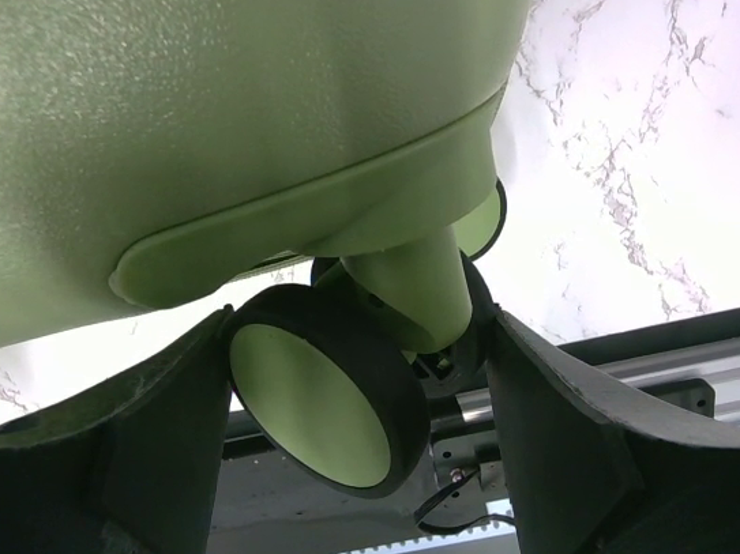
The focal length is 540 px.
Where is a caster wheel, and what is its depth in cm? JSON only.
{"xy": [331, 389], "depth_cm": 11.3}
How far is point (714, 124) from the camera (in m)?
0.300
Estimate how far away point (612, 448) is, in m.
0.071
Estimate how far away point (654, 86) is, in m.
0.290
